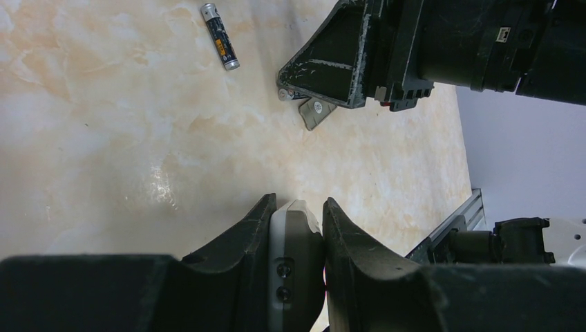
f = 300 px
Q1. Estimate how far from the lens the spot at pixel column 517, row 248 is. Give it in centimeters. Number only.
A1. 41.1

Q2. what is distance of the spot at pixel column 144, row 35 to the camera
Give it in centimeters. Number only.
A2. 16.7

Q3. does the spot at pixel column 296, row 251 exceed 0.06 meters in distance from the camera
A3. yes

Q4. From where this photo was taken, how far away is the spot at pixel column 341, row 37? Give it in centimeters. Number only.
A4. 19.6

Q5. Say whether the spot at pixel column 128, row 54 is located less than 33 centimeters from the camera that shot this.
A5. yes

